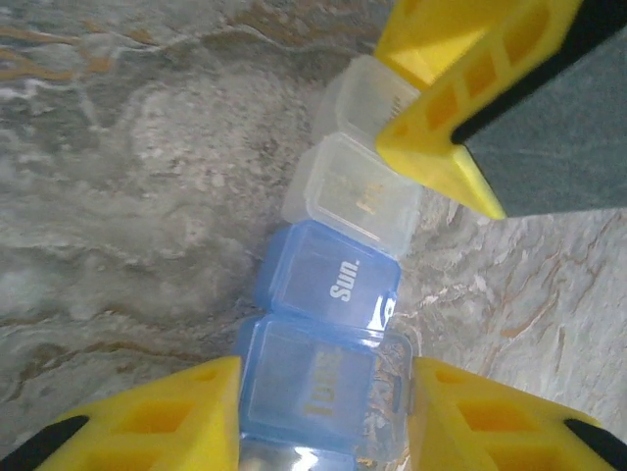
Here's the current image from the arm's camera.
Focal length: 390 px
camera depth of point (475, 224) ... 0.18 m
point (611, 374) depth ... 0.23 m
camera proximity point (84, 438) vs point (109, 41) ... point (84, 438)
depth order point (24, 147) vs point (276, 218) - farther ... point (276, 218)
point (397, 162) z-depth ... 0.11 m
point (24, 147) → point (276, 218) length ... 0.07 m
